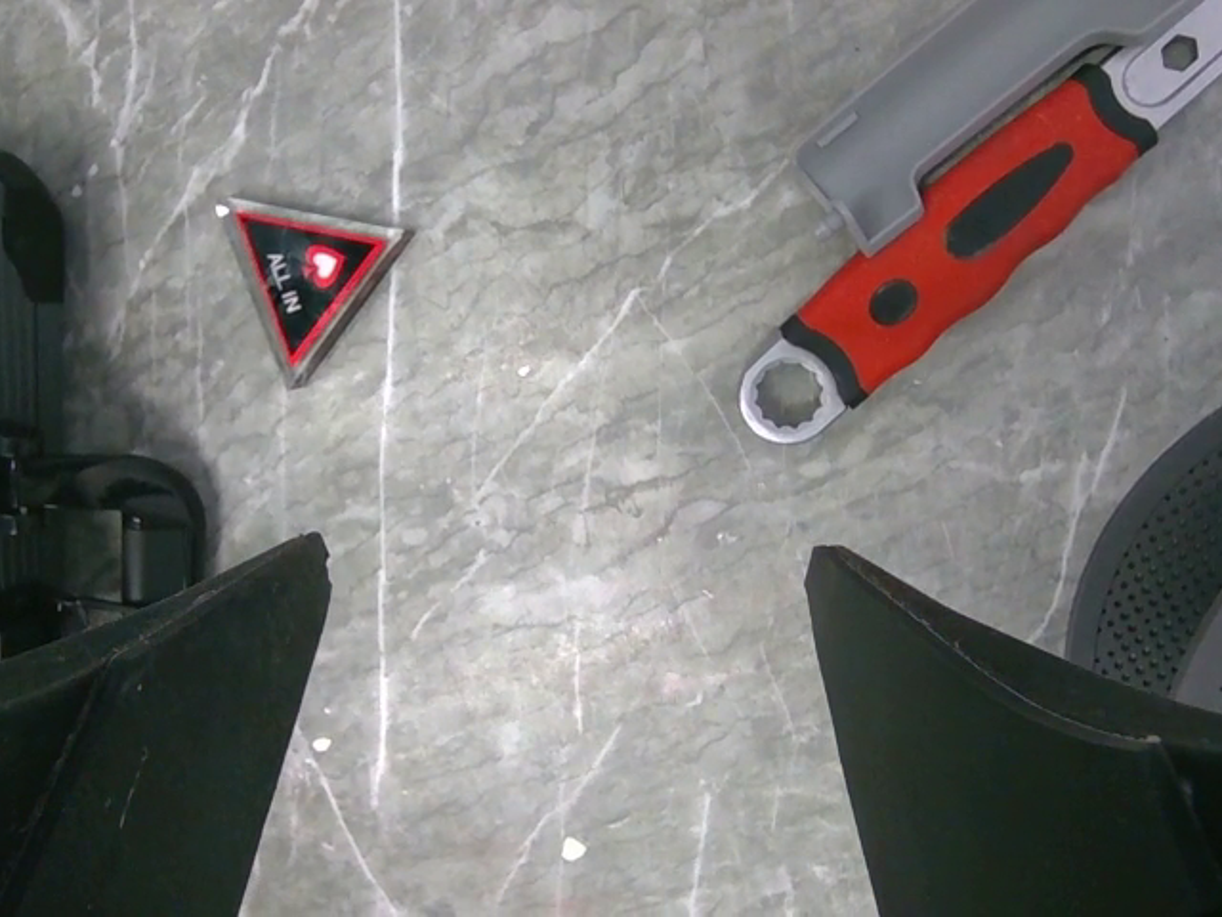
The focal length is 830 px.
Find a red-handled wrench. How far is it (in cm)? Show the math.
Position in the image: (1016, 190)
Edge pixels: (986, 140), (1062, 230)
Apparent span = sqrt((1062 - 986)**2 + (230 - 140)**2) = 118 px
Real span ~ 3.3 cm
Distance from the camera = focal length * real span / apparent span = 830 * 3.3 / 118 = 23.2 cm
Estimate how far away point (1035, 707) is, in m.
0.076
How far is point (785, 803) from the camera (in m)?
0.294
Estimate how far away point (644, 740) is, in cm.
29.9
